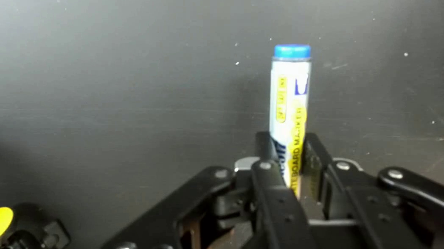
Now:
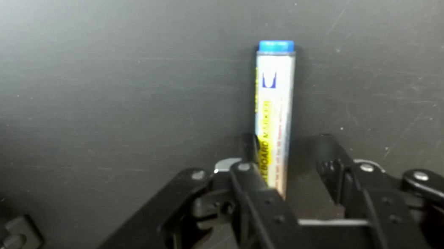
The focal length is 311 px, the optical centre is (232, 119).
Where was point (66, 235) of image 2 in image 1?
[88, 234]
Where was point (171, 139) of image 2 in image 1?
[168, 164]
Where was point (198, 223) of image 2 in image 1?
on the gripper
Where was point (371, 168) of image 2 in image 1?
on the gripper
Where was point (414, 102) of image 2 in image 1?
[342, 138]
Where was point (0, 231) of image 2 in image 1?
[40, 232]
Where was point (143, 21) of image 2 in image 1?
[148, 82]
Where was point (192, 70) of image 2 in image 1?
[183, 116]
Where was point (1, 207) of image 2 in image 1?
[39, 214]
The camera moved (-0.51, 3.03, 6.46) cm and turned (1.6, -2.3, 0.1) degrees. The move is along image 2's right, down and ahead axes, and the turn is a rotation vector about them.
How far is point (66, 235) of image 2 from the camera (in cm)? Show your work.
In image 1: (88, 234)
Lens distortion: small
Corrected for the turn = (88, 234) rotated by (-1.6, 2.3, -0.1) degrees = (102, 242)
Parallax in x = 102 - 66 = 36 px
Pixels from centre = 102 - 232 = -130 px
Depth = (focal length * move right - pixels from centre * move ahead) / parallax = (311 * (-0.51) - (-130) * 6.46) / 36 = (-158.61 - (-839.8)) / 36 = 681.19 / 36 = 18.9 cm
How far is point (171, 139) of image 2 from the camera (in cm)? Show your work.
In image 1: (168, 164)
Lens distortion: small
Corrected for the turn = (168, 164) rotated by (-1.6, 2.3, -0.1) degrees = (181, 173)
Parallax in y = 173 - 139 = 34 px
Pixels from centre = 173 - 119 = 54 px
Depth = (focal length * move down - pixels from centre * move ahead) / parallax = (311 * 3.03 - 54 * 6.46) / 34 = (942.33 - 348.84) / 34 = 593.49 / 34 = 17.5 cm
